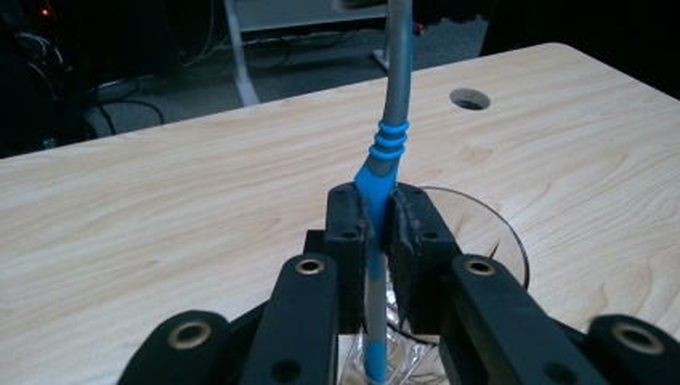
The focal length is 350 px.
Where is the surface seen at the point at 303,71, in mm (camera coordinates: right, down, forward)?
(-186, -621, 1778)

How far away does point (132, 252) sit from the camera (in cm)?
26.8

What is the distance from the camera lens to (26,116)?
113.8 centimetres

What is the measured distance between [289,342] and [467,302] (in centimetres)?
3.3

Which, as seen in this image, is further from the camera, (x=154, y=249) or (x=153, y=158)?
(x=153, y=158)

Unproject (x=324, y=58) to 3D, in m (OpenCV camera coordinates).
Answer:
(-0.084, -0.728, 1.882)

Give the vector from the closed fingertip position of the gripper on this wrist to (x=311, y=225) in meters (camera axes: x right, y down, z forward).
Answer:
(-0.033, 0.020, 0.178)

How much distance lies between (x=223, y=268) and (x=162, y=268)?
4.5 centimetres

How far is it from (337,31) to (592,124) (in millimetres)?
1884

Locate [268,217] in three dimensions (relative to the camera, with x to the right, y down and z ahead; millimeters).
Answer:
(-61, 21, 295)

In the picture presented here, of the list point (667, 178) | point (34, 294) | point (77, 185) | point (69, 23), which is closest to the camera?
point (34, 294)

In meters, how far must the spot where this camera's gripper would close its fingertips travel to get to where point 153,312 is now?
0.20

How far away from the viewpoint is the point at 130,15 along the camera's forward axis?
136.7cm

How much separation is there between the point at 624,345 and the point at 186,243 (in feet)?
0.91

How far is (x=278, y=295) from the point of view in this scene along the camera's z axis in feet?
0.21

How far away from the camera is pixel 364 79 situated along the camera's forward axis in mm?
1755

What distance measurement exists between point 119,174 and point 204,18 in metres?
1.61

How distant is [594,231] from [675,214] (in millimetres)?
91

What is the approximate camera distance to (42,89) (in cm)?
117.8

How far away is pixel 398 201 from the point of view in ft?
0.34

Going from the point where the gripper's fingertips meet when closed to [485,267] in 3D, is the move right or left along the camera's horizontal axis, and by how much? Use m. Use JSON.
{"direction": "right", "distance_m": 0.021}

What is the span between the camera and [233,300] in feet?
0.80

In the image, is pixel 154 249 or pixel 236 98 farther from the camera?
pixel 236 98

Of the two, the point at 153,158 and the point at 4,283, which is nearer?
the point at 4,283

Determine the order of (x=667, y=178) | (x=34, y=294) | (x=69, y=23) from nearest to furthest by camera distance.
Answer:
(x=34, y=294)
(x=667, y=178)
(x=69, y=23)

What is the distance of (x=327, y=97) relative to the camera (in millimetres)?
423

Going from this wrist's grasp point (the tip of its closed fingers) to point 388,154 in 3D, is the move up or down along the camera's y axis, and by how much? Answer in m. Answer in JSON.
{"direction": "up", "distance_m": 0.018}
